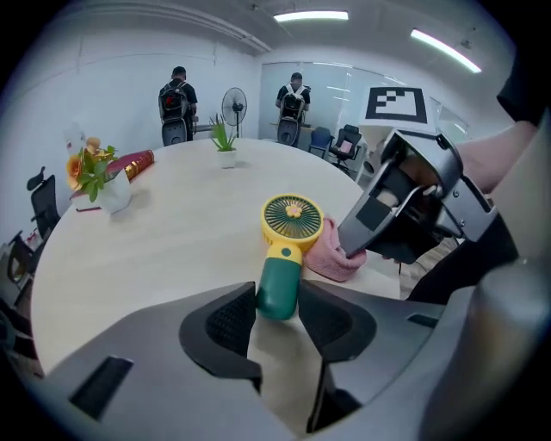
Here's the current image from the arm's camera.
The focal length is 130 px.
how far away is the green handle at <278, 283> from the camera in this shot
Report lengths in cm. Answer in JSON.
Answer: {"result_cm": 10.2}
Looking at this photo, is the spot at pixel <340, 130> or the spot at pixel <256, 321> farther from where the picture was taken? Answer in JSON.
Answer: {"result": "spot at pixel <340, 130>"}
What's the depth to the cloth at <331, 256> in cm? Answer in JSON.
Answer: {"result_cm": 11.5}
distance camera the spot at pixel <274, 223>
Report lengths in cm. Answer in JSON.
Answer: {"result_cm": 14.3}
What's the depth of the spot at pixel <256, 165> in this frame in cm? Answer in JSON.
Answer: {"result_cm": 35.8}
Estimate depth: the spot at pixel <334, 164>. Report lengths in cm. Answer in JSON.
Answer: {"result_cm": 279.4}
